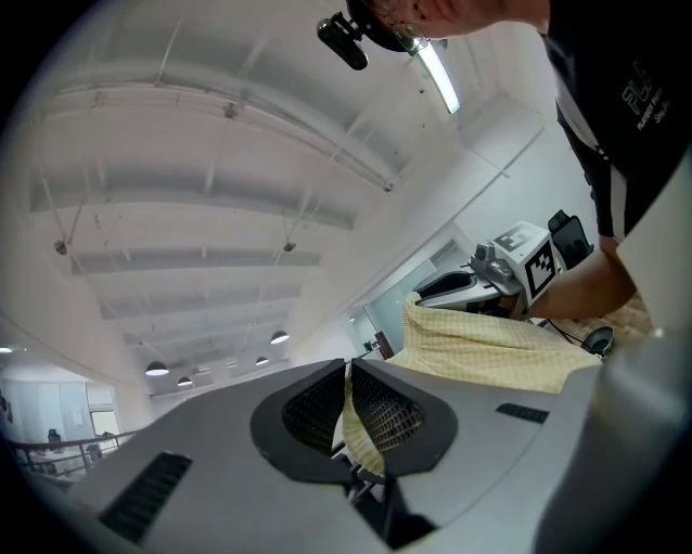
1. Say the depth of the point at (395, 343). I need it in feet.
18.2 ft
2. Compared with the point at (357, 221), is the point at (419, 265) farther from the camera? True or false?
True
3. Looking at this photo, what's the depth of the point at (372, 267) in feet?
12.1 ft
4. Report the depth value at the point at (219, 335). I need it in feet.
14.5 ft
5. Give me the range from the camera to the point at (351, 224). I need it in feet.
12.9 ft
6. How far is the point at (357, 221) to the point at (351, 224) in feet?
0.5 ft
7. Is the separation between the point at (293, 245) and the camera under 10 ft? True or false?
True
